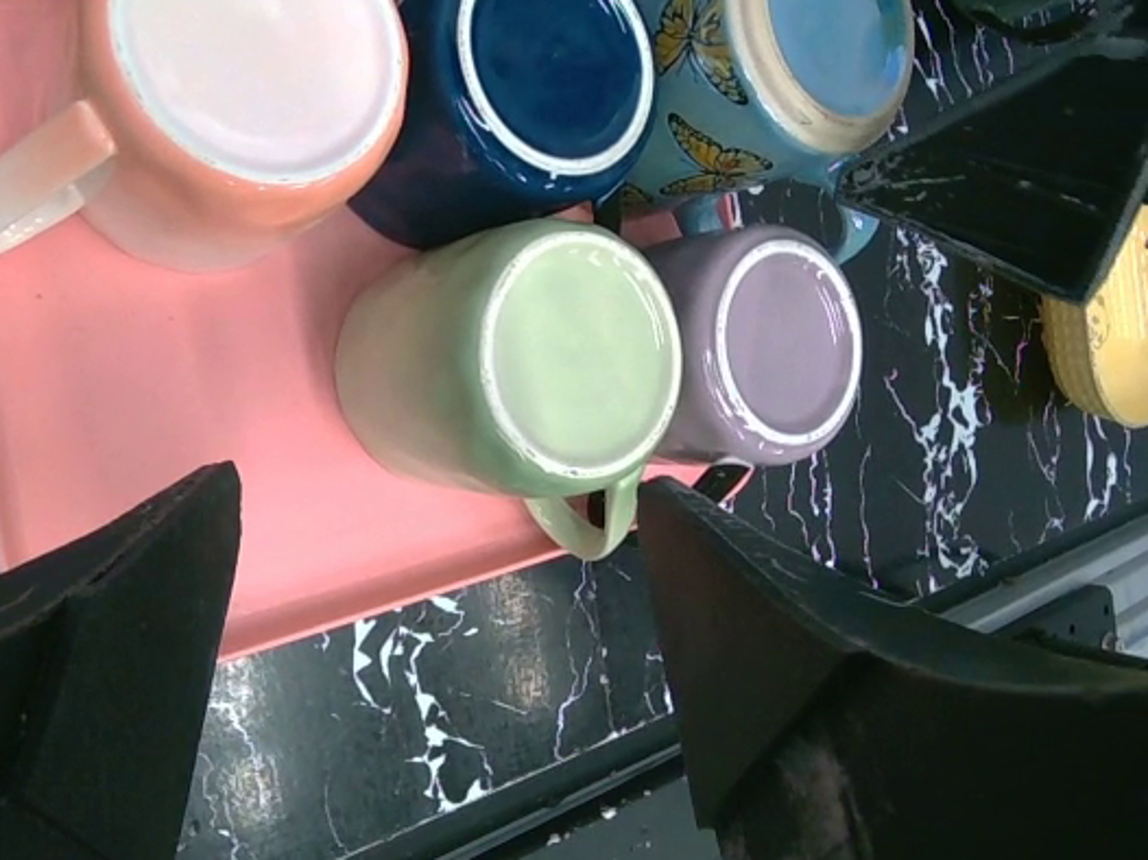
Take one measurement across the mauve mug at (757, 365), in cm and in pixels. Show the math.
Actual span ≈ 7.8 cm
Opposite edges: (748, 228), (764, 464)
Span in the image = √((764 − 748)² + (464 − 228)²) = 237 px
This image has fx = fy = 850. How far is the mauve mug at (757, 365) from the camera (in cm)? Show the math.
Depth = focal length × actual span / span in the image = 850 × 7.8 / 237 = 28.0 cm
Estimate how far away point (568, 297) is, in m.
0.240
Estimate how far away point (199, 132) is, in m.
0.192
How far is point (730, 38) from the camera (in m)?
0.247
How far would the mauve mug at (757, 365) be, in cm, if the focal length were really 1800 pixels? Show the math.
Depth = focal length × actual span / span in the image = 1800 × 7.8 / 237 = 59.2 cm
